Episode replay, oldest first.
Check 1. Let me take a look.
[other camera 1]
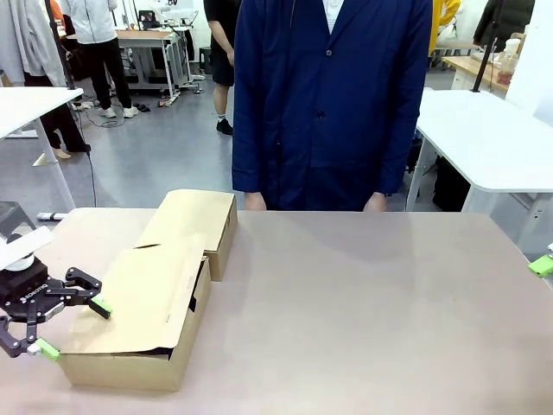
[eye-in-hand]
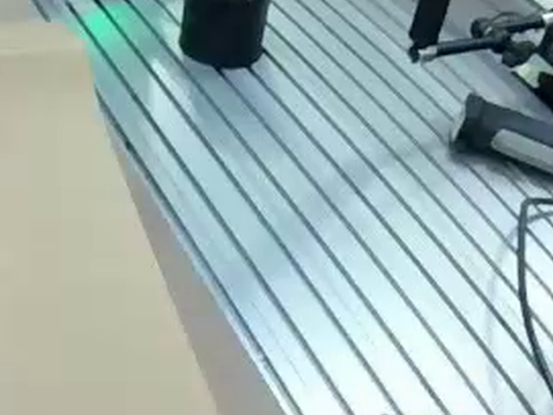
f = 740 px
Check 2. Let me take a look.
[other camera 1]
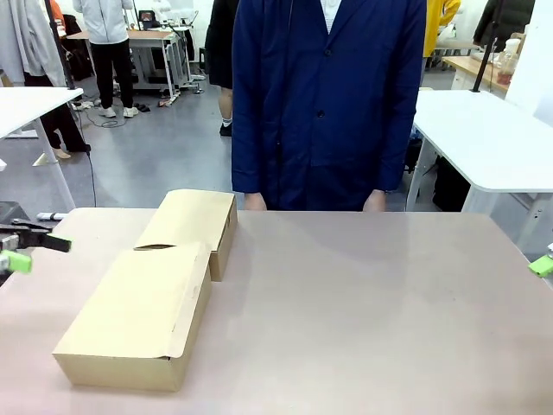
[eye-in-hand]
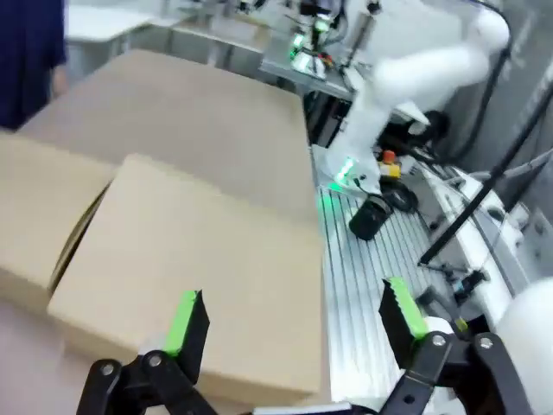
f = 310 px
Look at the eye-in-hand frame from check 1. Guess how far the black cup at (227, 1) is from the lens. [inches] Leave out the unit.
25.1

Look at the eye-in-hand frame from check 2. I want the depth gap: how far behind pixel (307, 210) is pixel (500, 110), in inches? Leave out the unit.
60.9

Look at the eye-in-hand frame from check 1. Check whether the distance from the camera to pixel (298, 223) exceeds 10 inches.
Yes.

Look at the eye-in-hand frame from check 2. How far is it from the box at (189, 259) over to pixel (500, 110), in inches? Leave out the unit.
112.7

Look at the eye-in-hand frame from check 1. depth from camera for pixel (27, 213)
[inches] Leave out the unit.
10.7

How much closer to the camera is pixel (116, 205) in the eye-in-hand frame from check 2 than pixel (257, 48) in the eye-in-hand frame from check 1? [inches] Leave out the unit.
15.8

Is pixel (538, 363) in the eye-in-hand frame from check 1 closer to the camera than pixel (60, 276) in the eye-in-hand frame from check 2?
No.

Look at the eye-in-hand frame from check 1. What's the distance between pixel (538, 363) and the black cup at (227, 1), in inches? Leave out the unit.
15.5

